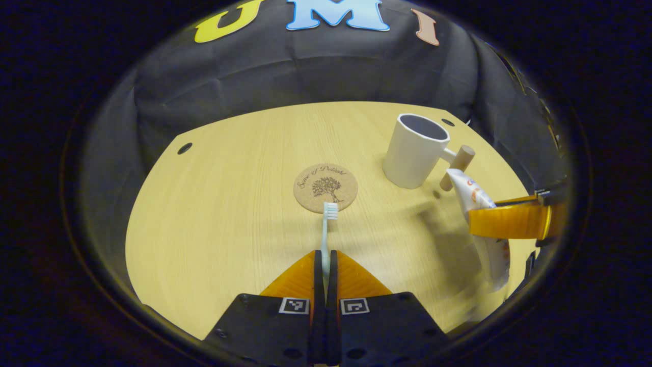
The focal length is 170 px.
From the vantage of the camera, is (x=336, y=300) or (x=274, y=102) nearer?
(x=336, y=300)

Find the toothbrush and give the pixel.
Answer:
(324, 241)

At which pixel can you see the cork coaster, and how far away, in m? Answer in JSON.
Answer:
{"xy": [326, 186], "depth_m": 0.250}

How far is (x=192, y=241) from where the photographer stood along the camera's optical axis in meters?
0.187

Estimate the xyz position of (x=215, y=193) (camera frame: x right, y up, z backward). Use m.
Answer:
(-0.201, -0.012, -0.251)

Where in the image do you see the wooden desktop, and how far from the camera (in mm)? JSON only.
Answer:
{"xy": [219, 214], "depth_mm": 223}

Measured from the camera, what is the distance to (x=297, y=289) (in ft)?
0.256

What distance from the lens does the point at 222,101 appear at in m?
0.509

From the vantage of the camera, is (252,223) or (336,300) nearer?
(336,300)

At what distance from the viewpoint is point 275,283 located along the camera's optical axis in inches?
3.28

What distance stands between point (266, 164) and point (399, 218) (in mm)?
255

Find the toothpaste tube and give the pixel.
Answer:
(498, 257)

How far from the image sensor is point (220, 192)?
0.253 meters

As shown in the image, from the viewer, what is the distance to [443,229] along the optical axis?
0.197m

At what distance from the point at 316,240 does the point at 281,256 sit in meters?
0.050

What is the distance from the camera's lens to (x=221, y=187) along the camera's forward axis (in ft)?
0.851

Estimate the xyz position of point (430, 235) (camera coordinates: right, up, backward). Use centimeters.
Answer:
(15.2, -7.8, -19.3)

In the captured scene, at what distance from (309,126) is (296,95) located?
0.326 m

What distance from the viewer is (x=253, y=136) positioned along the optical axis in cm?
37.1

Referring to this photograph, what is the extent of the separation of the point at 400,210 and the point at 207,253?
0.991 ft

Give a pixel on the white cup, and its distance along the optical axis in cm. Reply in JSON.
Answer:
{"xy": [414, 151], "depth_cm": 19.7}
